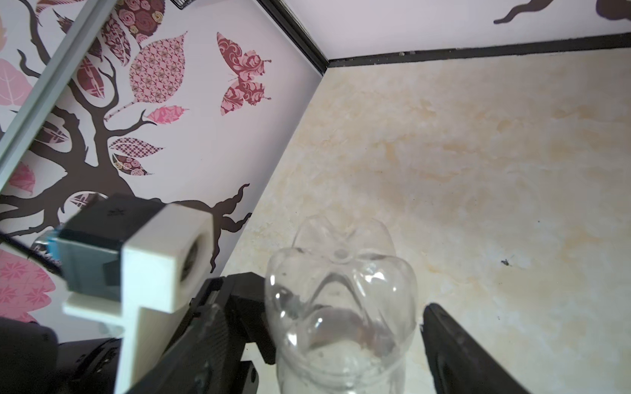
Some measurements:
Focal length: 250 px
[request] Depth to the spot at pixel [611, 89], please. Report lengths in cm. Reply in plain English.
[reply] In this image, the depth of the spot at pixel [611, 89] is roughly 28.8 centimetres.
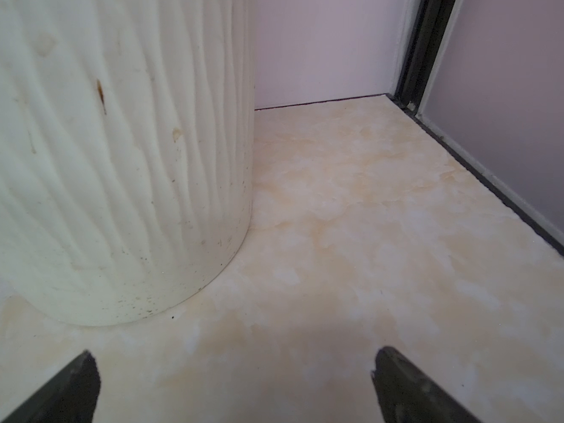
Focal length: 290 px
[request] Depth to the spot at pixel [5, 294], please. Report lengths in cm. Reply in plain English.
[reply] In this image, the depth of the spot at pixel [5, 294] is roughly 20.1 centimetres.
